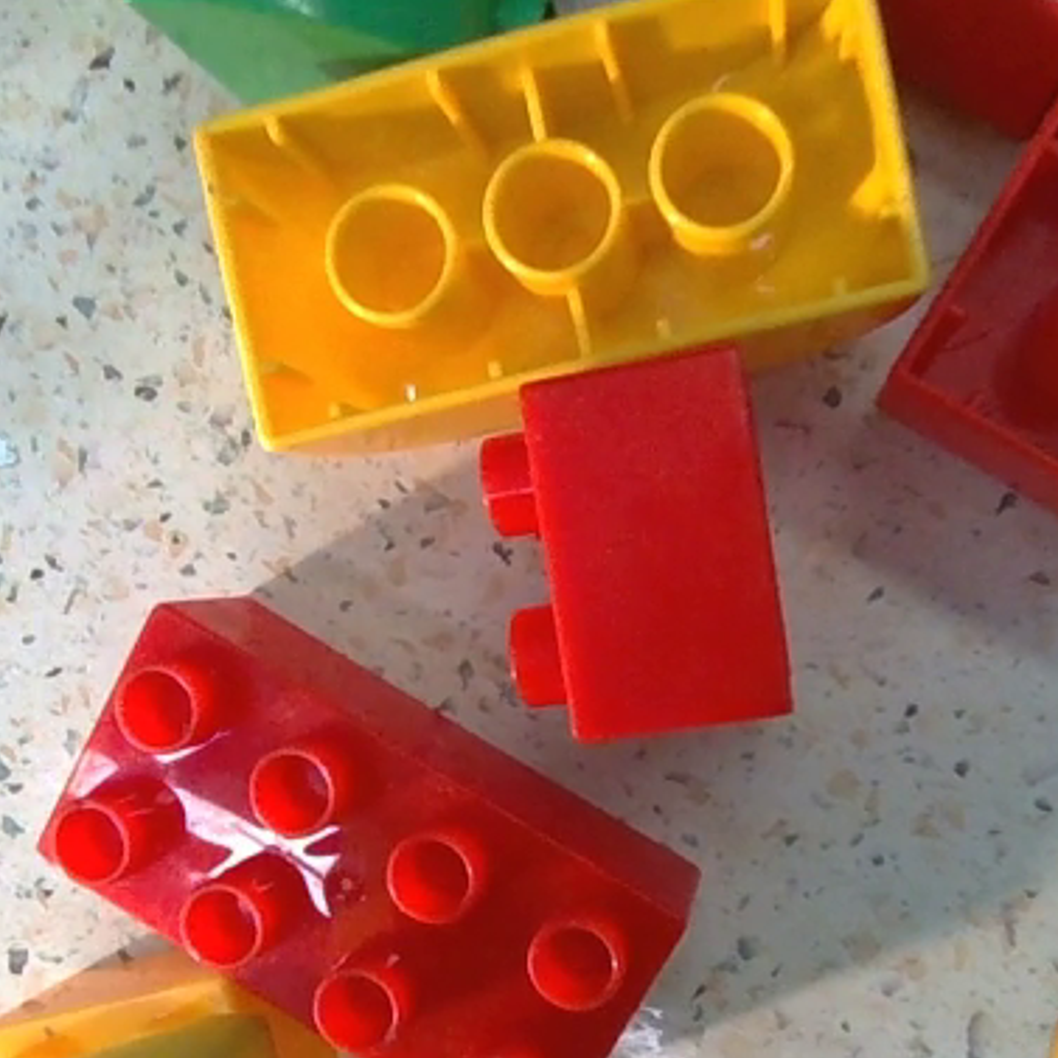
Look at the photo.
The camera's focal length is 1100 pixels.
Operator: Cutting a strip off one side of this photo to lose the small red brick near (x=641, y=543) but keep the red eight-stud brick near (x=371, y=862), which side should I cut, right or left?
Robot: right
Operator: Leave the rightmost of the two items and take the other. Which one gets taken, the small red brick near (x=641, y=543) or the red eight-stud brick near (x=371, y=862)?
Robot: the red eight-stud brick
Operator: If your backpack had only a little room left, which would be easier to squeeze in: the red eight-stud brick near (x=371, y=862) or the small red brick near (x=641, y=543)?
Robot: the small red brick
